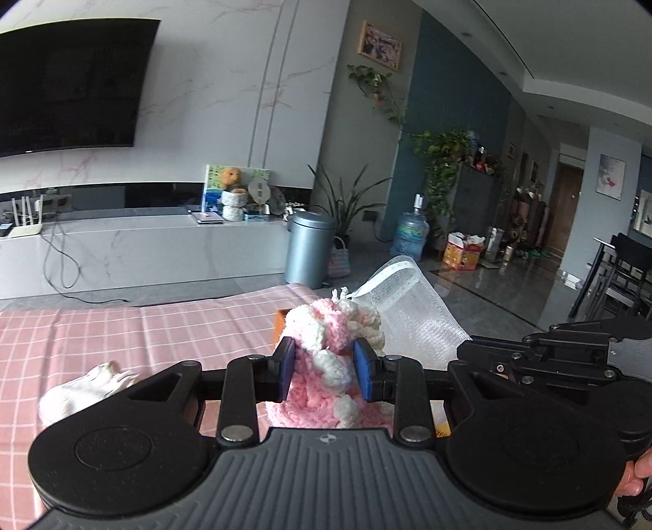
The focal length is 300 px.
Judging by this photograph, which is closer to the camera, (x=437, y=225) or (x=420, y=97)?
(x=420, y=97)

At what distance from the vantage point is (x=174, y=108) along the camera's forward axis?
126.6cm

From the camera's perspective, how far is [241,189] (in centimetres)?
156.1

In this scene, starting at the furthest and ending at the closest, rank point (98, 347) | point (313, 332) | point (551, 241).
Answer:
1. point (551, 241)
2. point (98, 347)
3. point (313, 332)

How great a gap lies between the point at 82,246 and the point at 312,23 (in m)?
1.82

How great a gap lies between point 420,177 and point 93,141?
8.109 ft

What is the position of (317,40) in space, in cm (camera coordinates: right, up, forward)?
(-7.2, 147.2, 153.7)

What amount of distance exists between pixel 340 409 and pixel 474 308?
2.02m

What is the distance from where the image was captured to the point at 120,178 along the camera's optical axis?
1.25 metres

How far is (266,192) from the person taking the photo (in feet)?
5.63

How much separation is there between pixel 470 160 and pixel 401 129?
959 millimetres

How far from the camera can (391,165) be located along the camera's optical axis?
92.09 inches

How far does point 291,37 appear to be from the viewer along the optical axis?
4.722 feet

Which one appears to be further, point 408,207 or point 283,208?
point 408,207

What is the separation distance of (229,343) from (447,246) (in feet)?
8.50

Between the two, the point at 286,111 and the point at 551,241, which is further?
the point at 551,241

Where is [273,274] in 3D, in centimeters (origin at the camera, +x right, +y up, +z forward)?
(-31.9, -0.8, 176.9)

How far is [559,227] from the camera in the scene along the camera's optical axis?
14.837 feet

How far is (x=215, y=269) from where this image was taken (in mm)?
1526

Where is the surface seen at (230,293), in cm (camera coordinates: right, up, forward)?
(-49.0, -10.1, 148.6)

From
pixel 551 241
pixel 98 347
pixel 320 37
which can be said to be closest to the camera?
pixel 98 347

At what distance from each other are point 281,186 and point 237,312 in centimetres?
143.5

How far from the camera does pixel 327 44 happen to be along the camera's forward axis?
5.211ft
